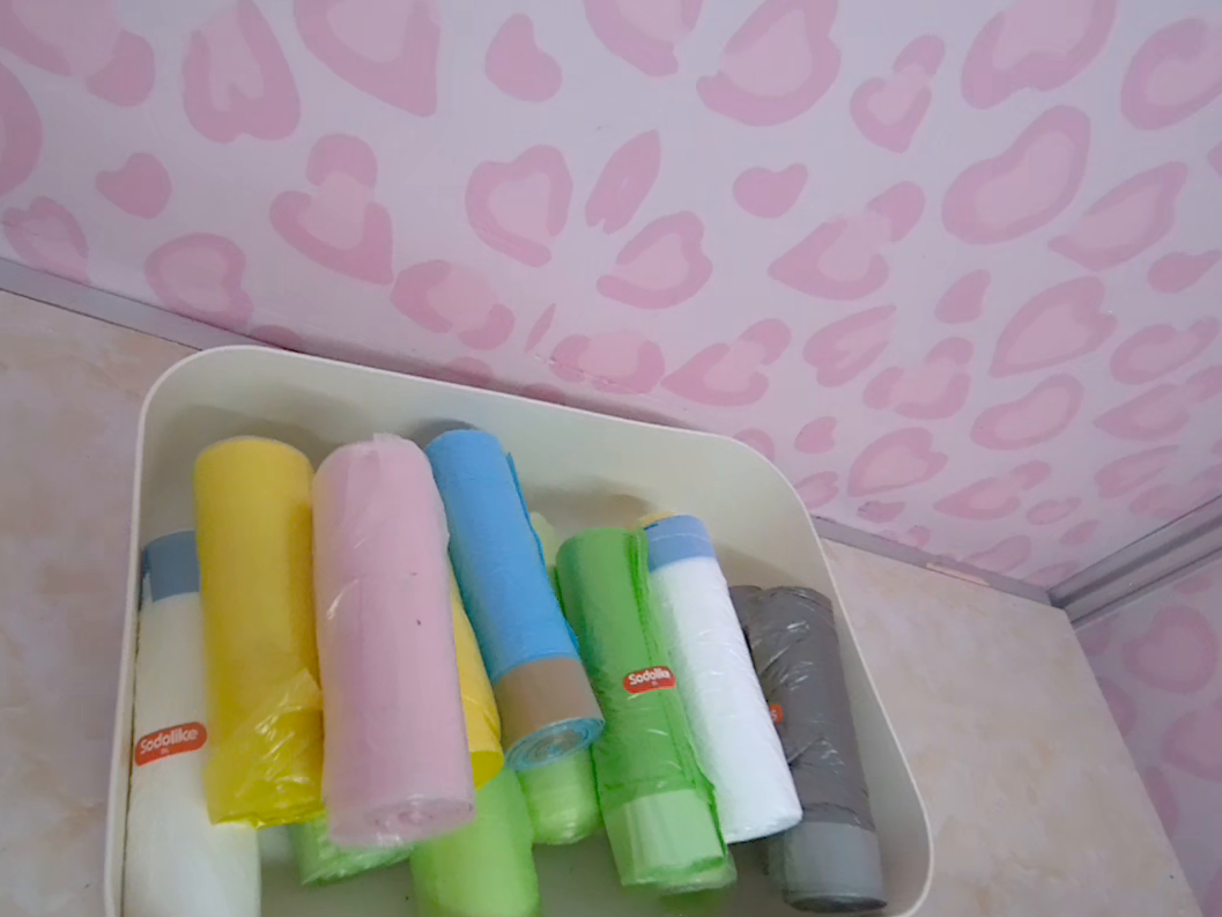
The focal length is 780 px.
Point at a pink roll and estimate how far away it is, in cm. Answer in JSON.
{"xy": [398, 751], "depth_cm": 23.5}
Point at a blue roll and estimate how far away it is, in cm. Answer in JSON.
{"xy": [552, 716], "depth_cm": 30.2}
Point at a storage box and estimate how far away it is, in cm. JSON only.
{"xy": [590, 485], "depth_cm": 46.5}
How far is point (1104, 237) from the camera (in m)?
0.441
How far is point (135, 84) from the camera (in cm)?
35.5
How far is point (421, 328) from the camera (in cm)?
46.8
